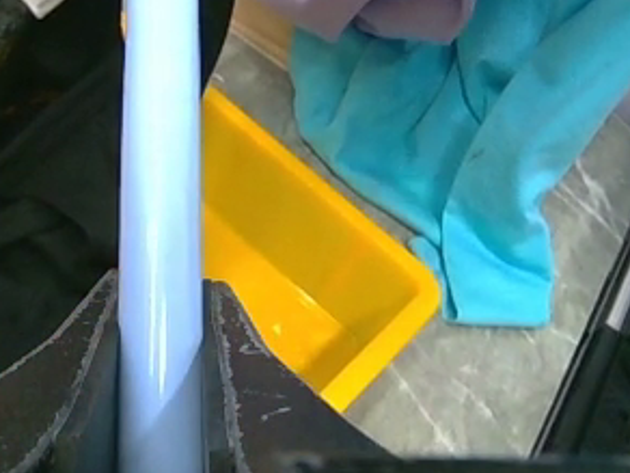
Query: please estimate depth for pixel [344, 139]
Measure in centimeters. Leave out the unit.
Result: 53.6
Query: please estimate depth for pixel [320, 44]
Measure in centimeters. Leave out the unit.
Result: 54.1
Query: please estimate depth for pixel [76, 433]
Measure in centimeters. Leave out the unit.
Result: 7.9
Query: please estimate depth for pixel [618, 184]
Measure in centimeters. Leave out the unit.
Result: 65.8
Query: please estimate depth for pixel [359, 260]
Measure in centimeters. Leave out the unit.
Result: 43.4
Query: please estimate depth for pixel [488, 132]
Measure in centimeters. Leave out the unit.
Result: 49.4
